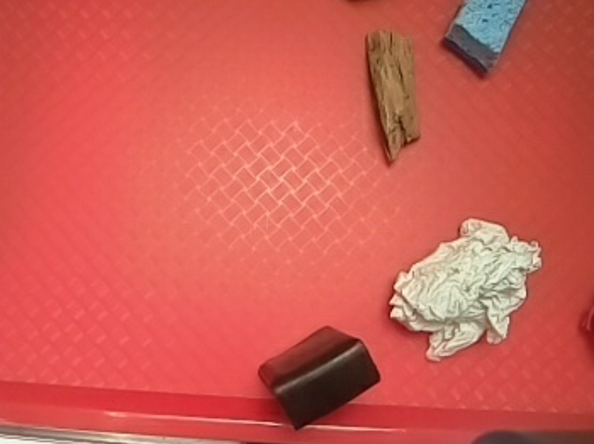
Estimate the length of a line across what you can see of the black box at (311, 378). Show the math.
Actual size ≈ 4.3 cm
Endpoints: (277, 400), (365, 346)
Apparent size = √((365 − 277)² + (400 − 346)²) = 103 px
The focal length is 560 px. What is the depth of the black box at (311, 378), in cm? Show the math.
Depth = focal length × actual size / apparent size = 560 × 4.3 / 103 = 23.4 cm
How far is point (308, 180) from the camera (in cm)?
28.2
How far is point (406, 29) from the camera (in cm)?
28.5
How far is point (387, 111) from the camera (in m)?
0.267
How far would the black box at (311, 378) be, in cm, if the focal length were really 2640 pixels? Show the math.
Depth = focal length × actual size / apparent size = 2640 × 4.3 / 103 = 110.2 cm
